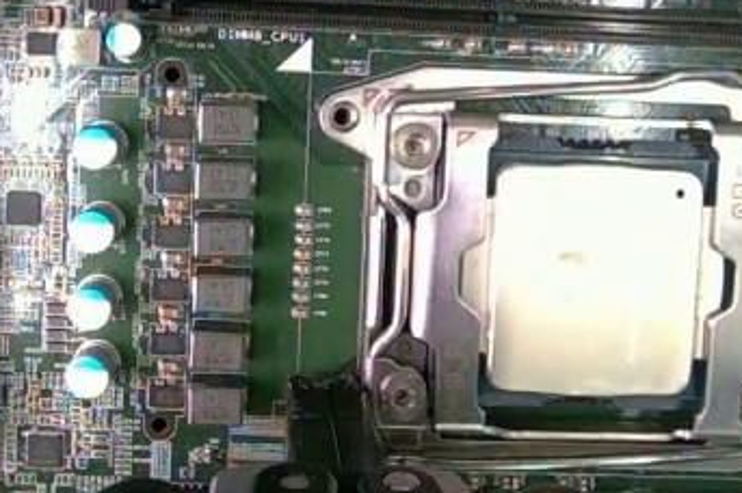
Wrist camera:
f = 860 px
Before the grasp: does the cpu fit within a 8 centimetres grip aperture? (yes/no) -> yes
